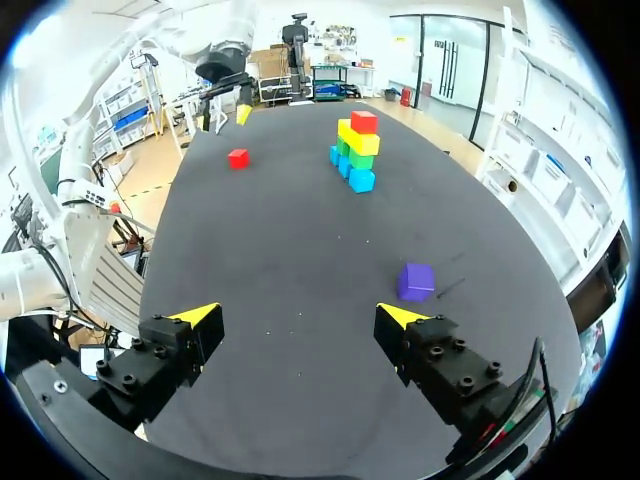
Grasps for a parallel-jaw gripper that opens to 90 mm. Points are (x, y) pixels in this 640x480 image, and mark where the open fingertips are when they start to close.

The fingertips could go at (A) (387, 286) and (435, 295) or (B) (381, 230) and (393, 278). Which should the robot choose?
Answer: A

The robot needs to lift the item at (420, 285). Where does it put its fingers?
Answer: [[405, 260], [417, 317]]

